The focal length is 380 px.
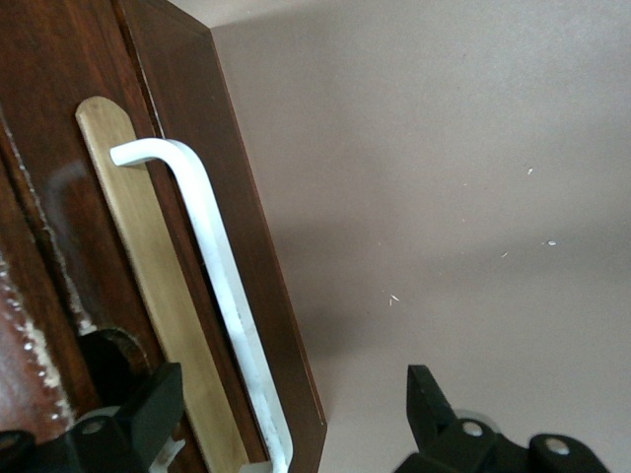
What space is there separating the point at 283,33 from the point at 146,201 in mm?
180

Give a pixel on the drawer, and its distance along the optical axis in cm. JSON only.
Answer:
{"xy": [177, 99], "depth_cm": 21.4}

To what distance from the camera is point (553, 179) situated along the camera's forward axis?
10.43 inches

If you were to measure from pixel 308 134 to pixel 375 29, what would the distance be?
86 millimetres

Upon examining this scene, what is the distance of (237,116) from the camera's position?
0.297 meters

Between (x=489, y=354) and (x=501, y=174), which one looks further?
(x=489, y=354)

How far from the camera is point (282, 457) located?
167mm

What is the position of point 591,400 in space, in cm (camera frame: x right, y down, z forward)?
(21.3, 12.5, 29.6)

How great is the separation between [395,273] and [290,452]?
0.543 feet

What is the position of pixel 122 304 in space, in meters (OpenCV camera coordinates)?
(-0.074, 0.024, 0.144)

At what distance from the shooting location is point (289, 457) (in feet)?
0.560

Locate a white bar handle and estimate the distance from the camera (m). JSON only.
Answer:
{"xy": [213, 257], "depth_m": 0.151}

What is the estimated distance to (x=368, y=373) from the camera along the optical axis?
0.328m

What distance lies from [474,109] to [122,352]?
25.6 cm

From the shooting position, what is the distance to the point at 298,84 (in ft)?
0.926

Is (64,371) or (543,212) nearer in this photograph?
(64,371)

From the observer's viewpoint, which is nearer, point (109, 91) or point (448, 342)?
point (109, 91)

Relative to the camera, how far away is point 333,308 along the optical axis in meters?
0.320

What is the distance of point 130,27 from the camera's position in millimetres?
183
